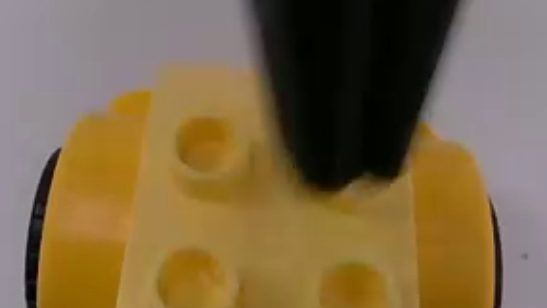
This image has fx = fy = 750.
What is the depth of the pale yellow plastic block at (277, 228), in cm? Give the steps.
True size ≈ 3.0 cm
Opposite edges: (135, 215), (413, 241)
Apparent size = √((413 − 135)² + (241 − 215)²) = 279 px
Depth = focal length × true size ÷ apparent size = 750 × 3.0 ÷ 279 = 8.1 cm
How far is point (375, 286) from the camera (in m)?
0.076
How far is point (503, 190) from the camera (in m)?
0.130
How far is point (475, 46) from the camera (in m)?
0.148
